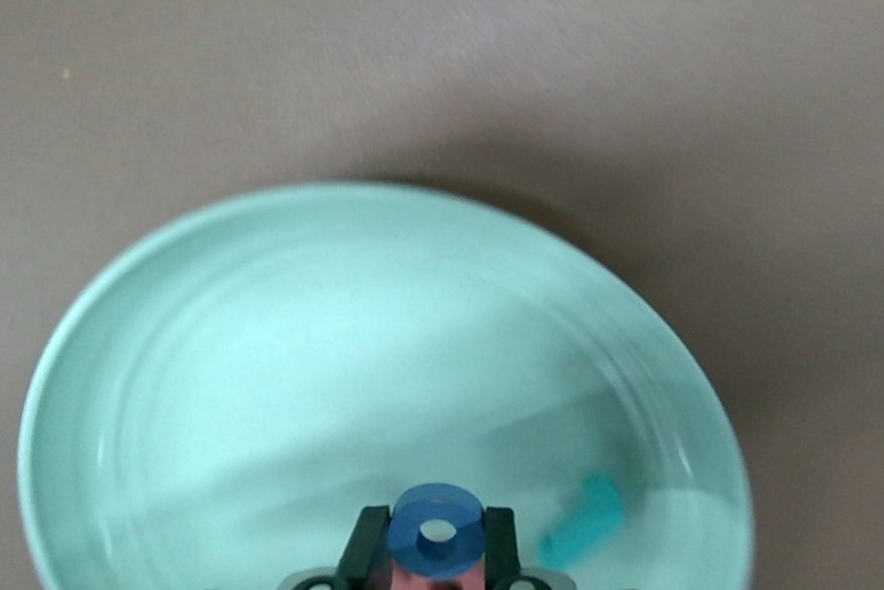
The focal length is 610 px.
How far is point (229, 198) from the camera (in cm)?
16.5
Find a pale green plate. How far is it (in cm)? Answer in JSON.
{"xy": [300, 353], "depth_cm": 17.2}
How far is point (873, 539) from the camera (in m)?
0.183
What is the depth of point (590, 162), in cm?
15.5
